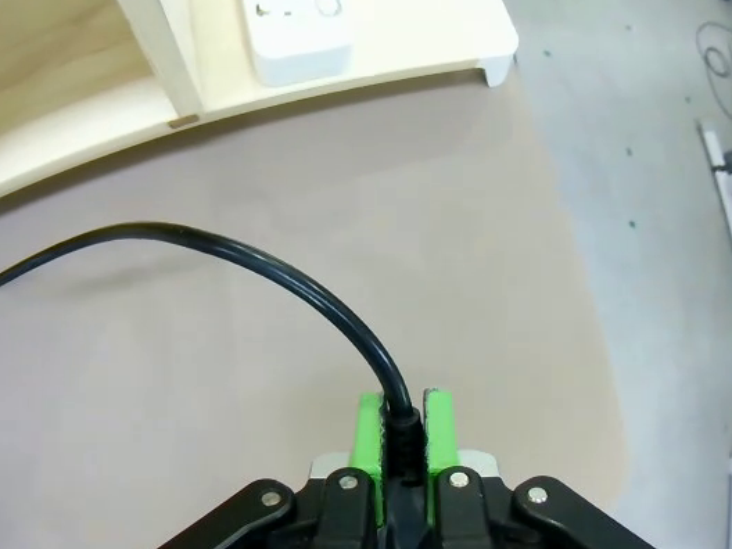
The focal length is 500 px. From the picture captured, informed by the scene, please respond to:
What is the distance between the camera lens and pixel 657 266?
4.636 ft

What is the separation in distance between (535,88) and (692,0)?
108.4cm

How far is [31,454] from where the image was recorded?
1.093 feet

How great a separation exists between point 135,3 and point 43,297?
268 mm

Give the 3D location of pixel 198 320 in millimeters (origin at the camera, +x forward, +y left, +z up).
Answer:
(364, 126, -34)

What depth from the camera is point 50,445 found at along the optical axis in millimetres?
336

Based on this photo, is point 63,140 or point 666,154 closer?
point 63,140

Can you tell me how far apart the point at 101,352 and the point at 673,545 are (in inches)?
69.79

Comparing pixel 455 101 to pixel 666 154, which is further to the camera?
pixel 666 154

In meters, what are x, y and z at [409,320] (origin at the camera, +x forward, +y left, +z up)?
(0.382, -0.033, -0.035)

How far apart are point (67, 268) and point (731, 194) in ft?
6.273

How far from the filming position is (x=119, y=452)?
0.344 m

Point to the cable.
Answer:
(232, 253)

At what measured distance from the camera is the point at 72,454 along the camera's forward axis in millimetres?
338

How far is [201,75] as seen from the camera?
33.5 cm

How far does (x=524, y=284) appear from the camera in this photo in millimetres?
396

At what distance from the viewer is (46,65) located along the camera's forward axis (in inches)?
11.84
